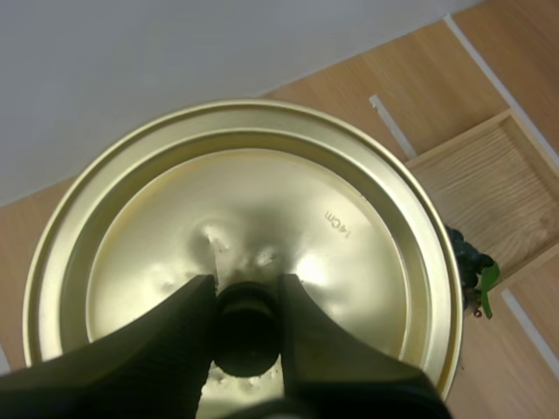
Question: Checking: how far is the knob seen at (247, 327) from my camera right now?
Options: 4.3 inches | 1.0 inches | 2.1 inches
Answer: 4.3 inches

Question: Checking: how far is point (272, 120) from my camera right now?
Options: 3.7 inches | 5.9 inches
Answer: 5.9 inches

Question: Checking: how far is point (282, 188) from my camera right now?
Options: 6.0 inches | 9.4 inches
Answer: 6.0 inches

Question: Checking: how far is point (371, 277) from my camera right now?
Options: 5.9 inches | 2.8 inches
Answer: 5.9 inches

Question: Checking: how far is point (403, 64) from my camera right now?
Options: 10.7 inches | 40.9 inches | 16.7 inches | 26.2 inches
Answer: 16.7 inches

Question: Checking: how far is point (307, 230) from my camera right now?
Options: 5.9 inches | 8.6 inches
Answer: 5.9 inches

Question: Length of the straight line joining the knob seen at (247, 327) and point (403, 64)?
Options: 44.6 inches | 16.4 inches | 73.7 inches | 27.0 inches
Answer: 16.4 inches

